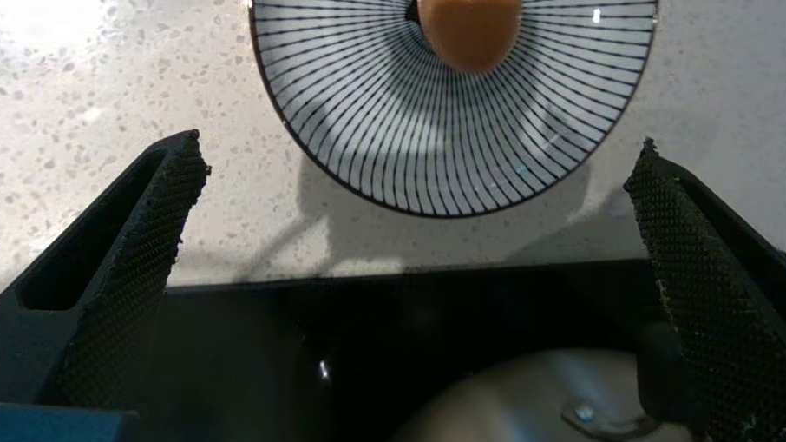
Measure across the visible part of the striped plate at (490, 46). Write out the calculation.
Actual size ≈ 17.2 cm
Edge pixels: (253, 46), (650, 46)
Size in the image = 650 - 253 = 397 px
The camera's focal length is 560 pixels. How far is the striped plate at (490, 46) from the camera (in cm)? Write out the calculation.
Distance = focal length × actual size / size in the image = 560 × 17.2 / 397 = 24.3 cm
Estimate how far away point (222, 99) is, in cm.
23.8
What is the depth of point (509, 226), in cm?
28.0
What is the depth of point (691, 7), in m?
0.263
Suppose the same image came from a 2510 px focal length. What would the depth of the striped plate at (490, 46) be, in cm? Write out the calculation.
Distance = focal length × actual size / size in the image = 2510 × 17.2 / 397 = 108.7 cm
